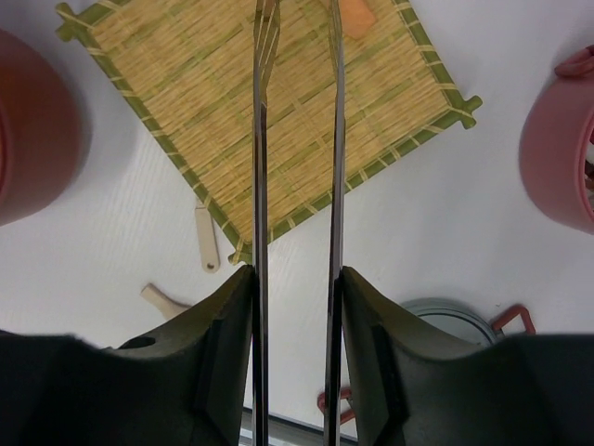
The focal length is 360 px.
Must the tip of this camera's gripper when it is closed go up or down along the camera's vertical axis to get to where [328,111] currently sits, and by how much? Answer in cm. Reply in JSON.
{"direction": "up", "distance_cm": 10.9}

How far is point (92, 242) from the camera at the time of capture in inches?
12.21

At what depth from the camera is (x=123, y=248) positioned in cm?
31.2

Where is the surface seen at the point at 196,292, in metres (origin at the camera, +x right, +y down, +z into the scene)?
(-0.094, 0.058, 0.325)

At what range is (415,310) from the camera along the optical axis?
0.326 metres

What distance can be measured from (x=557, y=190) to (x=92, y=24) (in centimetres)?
35.1

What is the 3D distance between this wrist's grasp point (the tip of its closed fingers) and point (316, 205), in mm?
151

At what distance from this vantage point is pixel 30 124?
0.702 ft

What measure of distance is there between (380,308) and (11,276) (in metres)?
0.353

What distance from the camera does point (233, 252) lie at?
1.035 ft

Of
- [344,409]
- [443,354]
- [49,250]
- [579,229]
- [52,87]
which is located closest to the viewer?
[443,354]

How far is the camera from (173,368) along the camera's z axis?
0.055m

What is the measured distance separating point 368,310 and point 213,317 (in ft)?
0.133

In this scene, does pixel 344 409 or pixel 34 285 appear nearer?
pixel 34 285

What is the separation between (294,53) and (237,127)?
0.070m

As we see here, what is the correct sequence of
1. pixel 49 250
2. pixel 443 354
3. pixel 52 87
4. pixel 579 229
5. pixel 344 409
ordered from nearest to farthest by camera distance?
pixel 443 354, pixel 52 87, pixel 579 229, pixel 49 250, pixel 344 409

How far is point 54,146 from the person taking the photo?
0.240 metres

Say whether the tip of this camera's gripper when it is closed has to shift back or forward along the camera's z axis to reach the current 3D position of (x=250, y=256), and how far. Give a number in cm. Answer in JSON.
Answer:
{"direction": "forward", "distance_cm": 13.8}

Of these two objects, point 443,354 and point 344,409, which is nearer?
point 443,354

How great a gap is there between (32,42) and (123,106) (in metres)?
0.077

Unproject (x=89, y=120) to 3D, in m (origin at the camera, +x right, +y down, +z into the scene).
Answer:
(-0.166, -0.084, 0.283)

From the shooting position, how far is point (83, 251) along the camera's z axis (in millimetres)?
312

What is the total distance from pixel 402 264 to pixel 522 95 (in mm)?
167

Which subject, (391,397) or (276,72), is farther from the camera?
(276,72)

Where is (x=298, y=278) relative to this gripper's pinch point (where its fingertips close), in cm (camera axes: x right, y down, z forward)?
(0.0, 2.6, 17.5)

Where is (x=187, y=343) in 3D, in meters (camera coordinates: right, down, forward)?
(-0.022, 0.023, 0.071)

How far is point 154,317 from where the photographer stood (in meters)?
0.331
